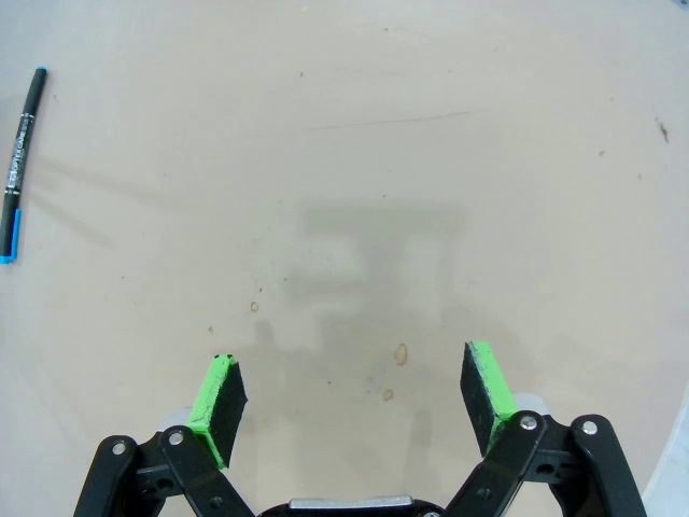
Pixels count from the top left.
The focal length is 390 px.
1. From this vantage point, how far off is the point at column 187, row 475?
Roughly 7.5 centimeters from the viewpoint.
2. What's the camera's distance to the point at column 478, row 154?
Its depth is about 18.8 centimeters.
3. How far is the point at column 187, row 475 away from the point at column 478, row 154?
Roughly 18.6 centimeters in a straight line.
